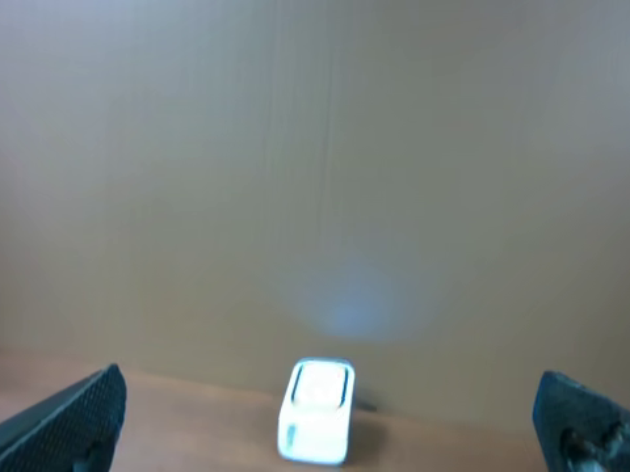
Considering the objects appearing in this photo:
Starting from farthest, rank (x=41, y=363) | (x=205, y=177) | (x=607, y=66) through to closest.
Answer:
1. (x=41, y=363)
2. (x=205, y=177)
3. (x=607, y=66)

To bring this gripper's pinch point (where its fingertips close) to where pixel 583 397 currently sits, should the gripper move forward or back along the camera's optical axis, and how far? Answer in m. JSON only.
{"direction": "back", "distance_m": 0.018}

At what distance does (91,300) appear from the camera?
0.808 meters

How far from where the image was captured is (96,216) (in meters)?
0.778

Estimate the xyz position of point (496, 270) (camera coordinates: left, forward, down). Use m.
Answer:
(-0.250, 0.575, 0.048)

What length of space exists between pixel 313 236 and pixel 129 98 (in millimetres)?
394

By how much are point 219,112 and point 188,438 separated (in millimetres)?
479

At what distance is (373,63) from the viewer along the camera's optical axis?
59.1cm

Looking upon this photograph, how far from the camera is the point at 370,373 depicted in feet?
2.145

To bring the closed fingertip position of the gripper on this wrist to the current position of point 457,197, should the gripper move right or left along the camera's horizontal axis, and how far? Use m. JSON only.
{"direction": "right", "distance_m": 0.193}

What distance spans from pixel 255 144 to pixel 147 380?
0.453 metres

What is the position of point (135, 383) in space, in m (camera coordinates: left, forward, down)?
(0.308, 0.744, 0.255)

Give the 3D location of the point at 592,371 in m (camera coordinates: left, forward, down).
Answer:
(-0.371, 0.550, 0.181)

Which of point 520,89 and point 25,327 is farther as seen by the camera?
point 25,327

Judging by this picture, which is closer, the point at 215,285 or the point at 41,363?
the point at 215,285

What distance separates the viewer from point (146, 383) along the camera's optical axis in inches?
29.29

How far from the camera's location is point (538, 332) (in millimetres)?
567

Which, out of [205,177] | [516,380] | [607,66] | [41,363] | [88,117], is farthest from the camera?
[41,363]

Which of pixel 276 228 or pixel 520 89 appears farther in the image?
pixel 276 228

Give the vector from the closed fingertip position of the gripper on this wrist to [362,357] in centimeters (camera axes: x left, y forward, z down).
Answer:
(-7.1, 55.9, 15.3)

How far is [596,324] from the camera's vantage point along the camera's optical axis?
542 millimetres

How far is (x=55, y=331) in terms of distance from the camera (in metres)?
0.846

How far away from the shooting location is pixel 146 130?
722 mm

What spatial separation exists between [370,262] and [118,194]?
0.458m

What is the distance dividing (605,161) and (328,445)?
1.622ft

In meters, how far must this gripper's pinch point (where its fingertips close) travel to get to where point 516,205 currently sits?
0.538

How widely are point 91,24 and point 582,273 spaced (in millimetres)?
855
